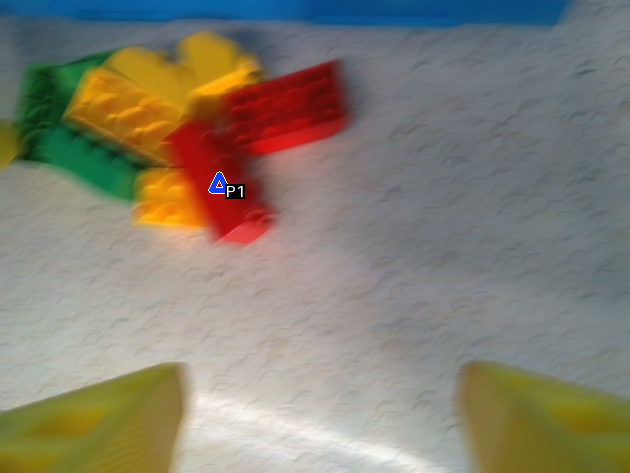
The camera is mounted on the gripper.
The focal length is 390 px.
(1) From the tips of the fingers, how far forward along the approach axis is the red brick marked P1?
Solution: approximately 4.5 inches
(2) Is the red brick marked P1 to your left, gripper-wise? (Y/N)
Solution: Y
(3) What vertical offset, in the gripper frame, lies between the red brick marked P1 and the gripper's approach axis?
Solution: up by 0.6 inches
